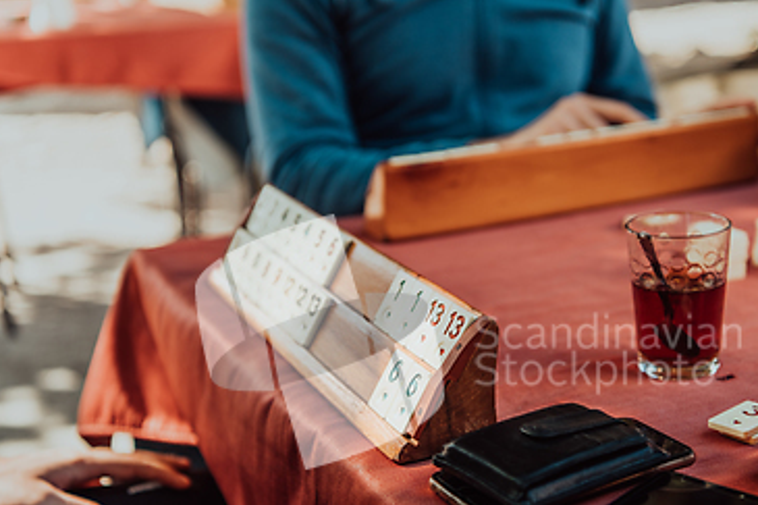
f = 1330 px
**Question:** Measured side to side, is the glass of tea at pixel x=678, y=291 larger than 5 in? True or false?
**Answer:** False.

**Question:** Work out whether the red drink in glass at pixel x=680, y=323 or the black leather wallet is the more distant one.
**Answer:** The red drink in glass.

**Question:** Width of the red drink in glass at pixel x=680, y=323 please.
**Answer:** ~1.8 in.

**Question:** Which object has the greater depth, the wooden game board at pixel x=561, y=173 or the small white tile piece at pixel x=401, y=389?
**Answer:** The wooden game board.

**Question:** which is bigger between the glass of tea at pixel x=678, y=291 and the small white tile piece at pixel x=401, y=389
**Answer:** The glass of tea.

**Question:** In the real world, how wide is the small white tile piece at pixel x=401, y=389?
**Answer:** ~0.9 in.

